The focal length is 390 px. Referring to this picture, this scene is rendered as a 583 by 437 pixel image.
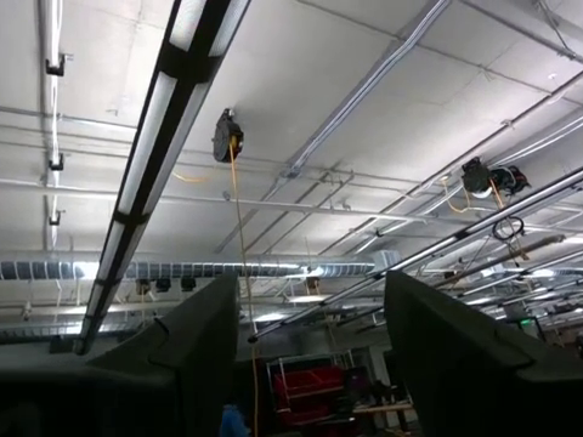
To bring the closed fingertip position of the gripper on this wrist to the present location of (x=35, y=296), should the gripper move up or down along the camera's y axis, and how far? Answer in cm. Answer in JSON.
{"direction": "down", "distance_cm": 84.9}

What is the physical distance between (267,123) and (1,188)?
6.454ft

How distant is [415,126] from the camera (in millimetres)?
3070

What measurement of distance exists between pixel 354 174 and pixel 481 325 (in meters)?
3.527

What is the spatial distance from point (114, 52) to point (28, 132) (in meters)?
0.893

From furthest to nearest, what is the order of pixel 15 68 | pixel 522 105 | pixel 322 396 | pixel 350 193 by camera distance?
pixel 322 396
pixel 350 193
pixel 522 105
pixel 15 68

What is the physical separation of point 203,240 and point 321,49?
245.4 centimetres

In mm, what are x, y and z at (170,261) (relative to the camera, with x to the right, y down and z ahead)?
(-1274, 453, 4066)

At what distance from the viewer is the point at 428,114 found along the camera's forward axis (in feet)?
9.749

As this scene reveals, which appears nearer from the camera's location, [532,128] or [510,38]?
[510,38]

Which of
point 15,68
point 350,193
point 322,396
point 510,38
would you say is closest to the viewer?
point 15,68

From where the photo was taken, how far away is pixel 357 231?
4561mm

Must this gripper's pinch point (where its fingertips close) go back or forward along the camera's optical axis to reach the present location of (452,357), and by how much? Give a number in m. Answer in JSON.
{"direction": "back", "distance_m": 0.037}

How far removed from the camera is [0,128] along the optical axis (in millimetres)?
2330

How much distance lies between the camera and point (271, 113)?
8.778 feet

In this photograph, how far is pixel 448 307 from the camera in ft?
0.267

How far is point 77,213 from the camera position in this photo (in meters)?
3.234

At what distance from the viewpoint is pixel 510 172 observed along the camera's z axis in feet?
12.438

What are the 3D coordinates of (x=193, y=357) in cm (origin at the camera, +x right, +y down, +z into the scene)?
(-1.6, 2.3, 6.5)

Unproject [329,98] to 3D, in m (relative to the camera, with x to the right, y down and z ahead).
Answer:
(0.251, -0.796, 2.632)

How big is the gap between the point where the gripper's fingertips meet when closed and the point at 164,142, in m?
1.597

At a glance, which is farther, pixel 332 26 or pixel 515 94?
pixel 515 94

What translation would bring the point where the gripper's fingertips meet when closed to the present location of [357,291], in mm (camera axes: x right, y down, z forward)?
(868, 960, 5163)

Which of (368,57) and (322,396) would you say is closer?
(368,57)

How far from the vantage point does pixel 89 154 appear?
266.4 cm

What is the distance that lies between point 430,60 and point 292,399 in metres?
3.849

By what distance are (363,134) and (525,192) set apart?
2096 mm
